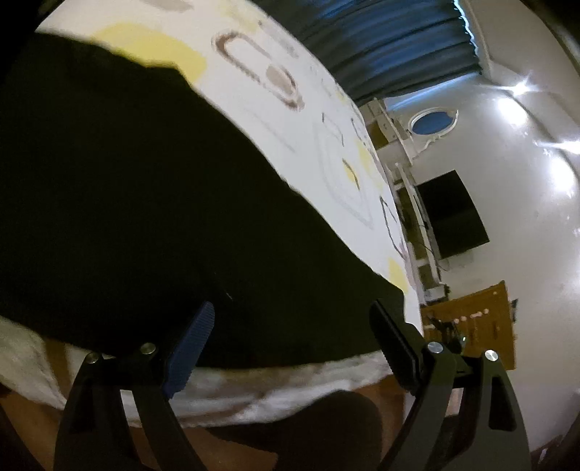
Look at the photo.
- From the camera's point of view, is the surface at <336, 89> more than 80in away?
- No.
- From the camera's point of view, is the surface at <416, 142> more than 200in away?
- No.
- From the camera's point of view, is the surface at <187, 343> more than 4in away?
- No.
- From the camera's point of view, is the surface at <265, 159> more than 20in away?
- No.
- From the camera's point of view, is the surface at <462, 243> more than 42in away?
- Yes.
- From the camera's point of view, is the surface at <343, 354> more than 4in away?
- Yes.
